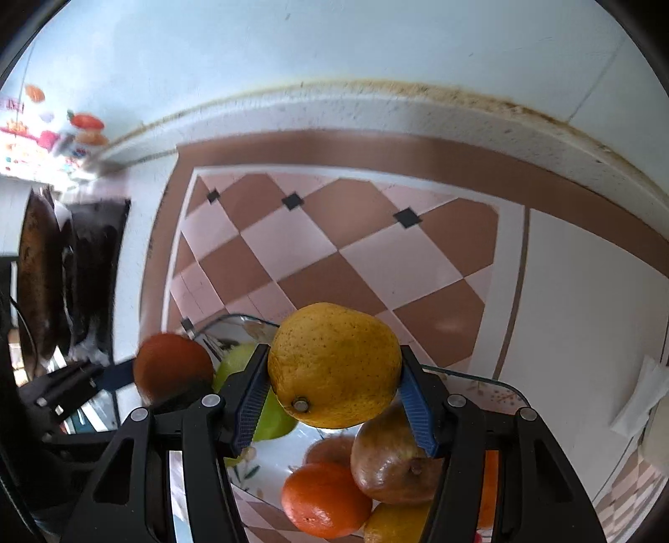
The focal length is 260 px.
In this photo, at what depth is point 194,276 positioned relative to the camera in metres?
0.206

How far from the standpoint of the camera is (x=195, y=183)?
0.697ft

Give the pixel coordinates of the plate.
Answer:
[481, 378]

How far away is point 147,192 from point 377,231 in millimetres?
278

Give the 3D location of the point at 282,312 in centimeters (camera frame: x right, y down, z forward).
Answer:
(-3.6, 2.0, 18.0)

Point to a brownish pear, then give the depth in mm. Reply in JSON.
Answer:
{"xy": [393, 460], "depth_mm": 93}

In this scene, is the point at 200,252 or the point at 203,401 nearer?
the point at 203,401

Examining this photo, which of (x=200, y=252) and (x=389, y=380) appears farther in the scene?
(x=200, y=252)

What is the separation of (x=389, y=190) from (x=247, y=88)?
0.427 feet

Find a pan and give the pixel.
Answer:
(42, 276)

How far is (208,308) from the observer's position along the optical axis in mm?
200

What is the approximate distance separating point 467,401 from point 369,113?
0.167 meters

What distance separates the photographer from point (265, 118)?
164 mm

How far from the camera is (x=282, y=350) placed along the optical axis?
3.84 inches

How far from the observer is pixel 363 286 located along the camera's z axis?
164mm

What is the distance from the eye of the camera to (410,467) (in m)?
0.090

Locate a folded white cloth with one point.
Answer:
[640,393]

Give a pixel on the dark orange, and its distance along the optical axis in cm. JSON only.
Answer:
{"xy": [172, 368], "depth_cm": 12.0}

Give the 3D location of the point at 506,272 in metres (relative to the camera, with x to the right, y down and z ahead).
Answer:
(0.110, -0.007, 0.137)

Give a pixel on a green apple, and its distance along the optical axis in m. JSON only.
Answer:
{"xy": [272, 418], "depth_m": 0.124}

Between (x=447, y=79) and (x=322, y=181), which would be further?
(x=322, y=181)

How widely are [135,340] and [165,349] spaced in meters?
0.184

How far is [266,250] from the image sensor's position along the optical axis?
185mm
